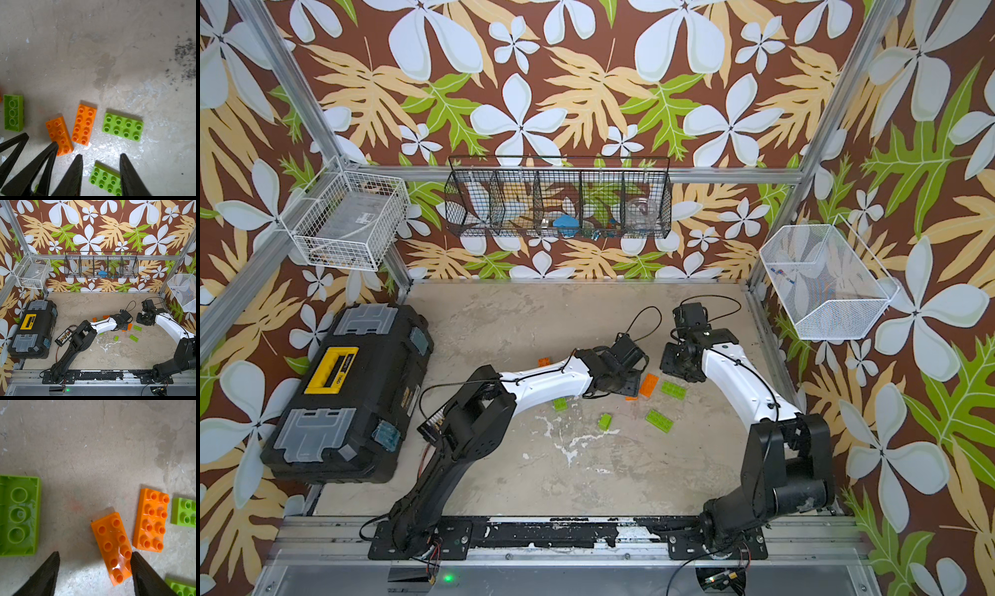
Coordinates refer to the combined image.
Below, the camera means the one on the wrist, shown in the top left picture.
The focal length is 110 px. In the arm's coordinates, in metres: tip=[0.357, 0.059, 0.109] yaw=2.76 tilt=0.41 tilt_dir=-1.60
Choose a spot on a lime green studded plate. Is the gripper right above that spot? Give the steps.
Lime green studded plate: at (105, 179)
Where the gripper would land: (108, 126)
Error right in the image ≈ -0.006 m
Error up in the image ≈ -0.091 m
Image right, in the arm's axes = (cos(yaw), sin(yaw)) = (cos(2.76), sin(2.76)) = (-0.928, 0.372)
Image up, in the arm's axes = (-sin(yaw), cos(yaw)) = (-0.372, -0.928)
Move = error right × image right + error up × image up = -0.006 × (-0.928, 0.372) + (-0.091) × (-0.372, -0.928) = (0.039, 0.082) m
Target = tip + move = (0.357, 0.059) + (0.039, 0.082) = (0.396, 0.141) m
Length of the move = √(0.039² + 0.082²) = 0.091 m
Lined up (within 0.02 m)? 0.091 ≥ 0.02, so no
